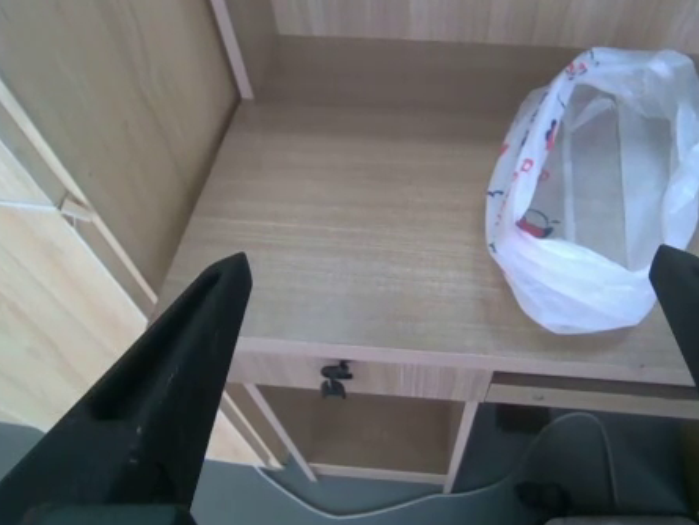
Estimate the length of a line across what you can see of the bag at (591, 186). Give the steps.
True span ≈ 19.1 cm
Opposite edges: (496, 165), (698, 211)
Span in pixels = √((698 - 496)² + (211 - 165)²) = 207 px
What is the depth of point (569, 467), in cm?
110.8
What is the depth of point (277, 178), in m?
0.578
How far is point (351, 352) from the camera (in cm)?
47.2
